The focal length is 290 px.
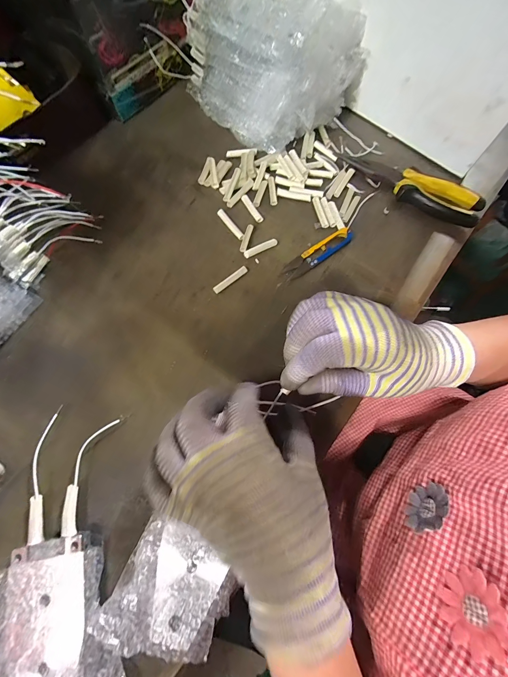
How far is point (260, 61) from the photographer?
312 mm

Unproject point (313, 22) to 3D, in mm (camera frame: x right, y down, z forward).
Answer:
(56, -294, 271)

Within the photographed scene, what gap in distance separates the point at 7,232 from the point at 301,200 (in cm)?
30.7

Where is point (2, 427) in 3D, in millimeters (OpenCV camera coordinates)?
(-235, 84, 273)

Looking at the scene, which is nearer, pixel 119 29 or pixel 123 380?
pixel 123 380

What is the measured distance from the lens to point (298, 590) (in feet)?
0.549

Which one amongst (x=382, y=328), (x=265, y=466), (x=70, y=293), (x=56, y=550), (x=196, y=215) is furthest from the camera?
(x=196, y=215)

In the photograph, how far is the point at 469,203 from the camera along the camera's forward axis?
0.348 meters

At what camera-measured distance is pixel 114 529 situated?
25.1 cm

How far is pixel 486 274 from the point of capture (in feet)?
3.915

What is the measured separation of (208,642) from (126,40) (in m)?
0.598

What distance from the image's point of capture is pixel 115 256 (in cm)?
32.9

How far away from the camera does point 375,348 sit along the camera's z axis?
0.639 ft

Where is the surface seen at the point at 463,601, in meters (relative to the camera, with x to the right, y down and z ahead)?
(0.123, 0.154, 0.166)

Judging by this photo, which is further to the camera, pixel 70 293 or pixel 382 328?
pixel 70 293

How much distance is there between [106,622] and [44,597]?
0.060m

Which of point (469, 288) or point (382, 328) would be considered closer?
point (382, 328)

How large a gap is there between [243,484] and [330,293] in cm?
16.3

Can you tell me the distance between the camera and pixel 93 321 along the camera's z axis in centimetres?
30.8

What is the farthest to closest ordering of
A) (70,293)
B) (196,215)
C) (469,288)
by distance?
(469,288) → (196,215) → (70,293)

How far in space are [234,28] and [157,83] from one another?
0.144 m

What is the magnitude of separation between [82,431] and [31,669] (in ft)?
0.535

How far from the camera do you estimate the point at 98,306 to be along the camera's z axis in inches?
12.34
